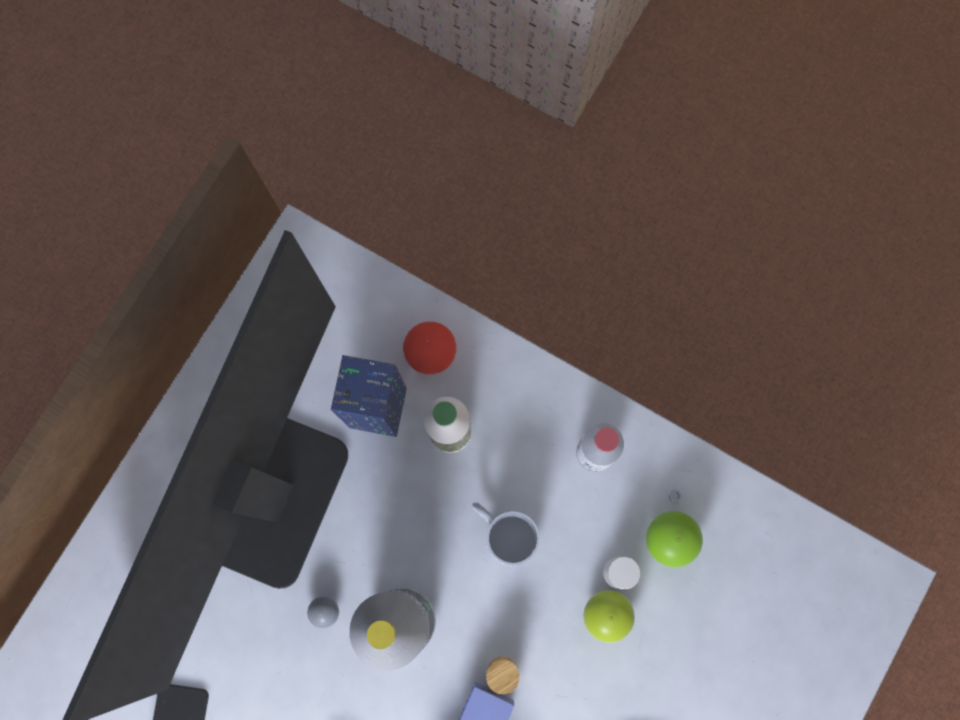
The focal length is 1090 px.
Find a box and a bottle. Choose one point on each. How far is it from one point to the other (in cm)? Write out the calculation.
Box: at (369, 395), depth ≈ 134.9 cm
Bottle: at (392, 628), depth ≈ 117.4 cm
Difference across the image ≈ 24.9 cm
Depth difference = 134.9 - 117.4 = 17.5 cm
Distance = √(difference across the image² + depth difference²) = √(24.9² + 17.5²) = 30.4 cm
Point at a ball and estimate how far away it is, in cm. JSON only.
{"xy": [323, 612], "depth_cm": 144.0}
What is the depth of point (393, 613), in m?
1.215
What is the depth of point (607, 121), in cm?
236.0
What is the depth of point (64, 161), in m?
2.356
